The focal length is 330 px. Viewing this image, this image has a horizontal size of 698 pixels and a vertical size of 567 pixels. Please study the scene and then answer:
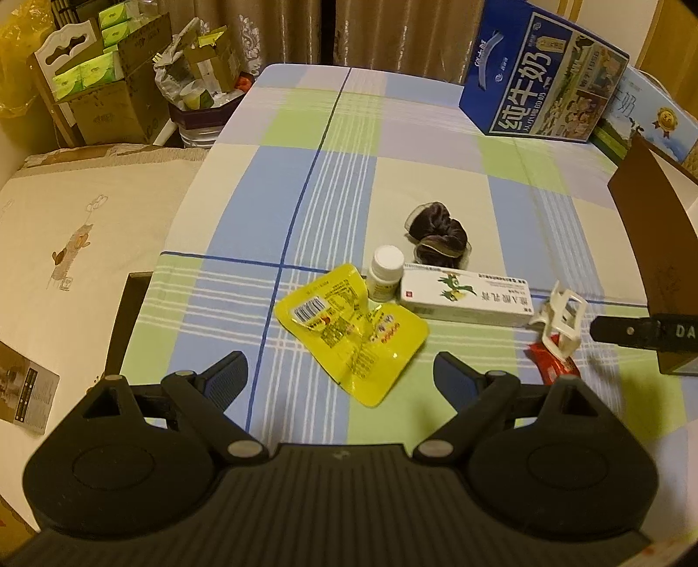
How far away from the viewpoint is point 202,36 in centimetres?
74.3

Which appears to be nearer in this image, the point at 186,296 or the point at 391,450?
the point at 391,450

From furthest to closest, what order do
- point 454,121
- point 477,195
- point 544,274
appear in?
1. point 454,121
2. point 477,195
3. point 544,274

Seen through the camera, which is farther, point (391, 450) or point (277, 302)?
point (277, 302)

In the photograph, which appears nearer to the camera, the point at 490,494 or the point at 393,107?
the point at 490,494

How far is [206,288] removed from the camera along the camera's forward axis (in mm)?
274

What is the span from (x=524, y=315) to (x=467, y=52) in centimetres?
137.1

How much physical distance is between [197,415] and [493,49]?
0.514 metres

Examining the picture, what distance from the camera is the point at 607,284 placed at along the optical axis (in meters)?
0.303

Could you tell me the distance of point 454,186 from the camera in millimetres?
362

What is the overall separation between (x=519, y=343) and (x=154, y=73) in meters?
1.169

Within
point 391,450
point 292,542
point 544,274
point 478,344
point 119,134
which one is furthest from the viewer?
point 119,134

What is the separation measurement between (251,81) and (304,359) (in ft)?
3.410

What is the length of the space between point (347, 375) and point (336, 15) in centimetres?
144.6

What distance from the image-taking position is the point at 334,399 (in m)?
0.231

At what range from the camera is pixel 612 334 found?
0.162 meters

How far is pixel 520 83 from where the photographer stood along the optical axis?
0.349 metres

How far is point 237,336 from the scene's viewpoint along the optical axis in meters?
0.253

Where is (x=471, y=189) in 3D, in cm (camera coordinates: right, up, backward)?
(15.7, 10.5, -36.2)

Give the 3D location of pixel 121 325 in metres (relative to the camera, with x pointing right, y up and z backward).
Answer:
(-0.308, -0.068, -0.379)

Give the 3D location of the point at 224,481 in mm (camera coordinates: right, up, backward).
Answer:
(-22, -38, -49)

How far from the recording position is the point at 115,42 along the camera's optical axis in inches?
23.65

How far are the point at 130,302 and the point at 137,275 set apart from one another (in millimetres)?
46
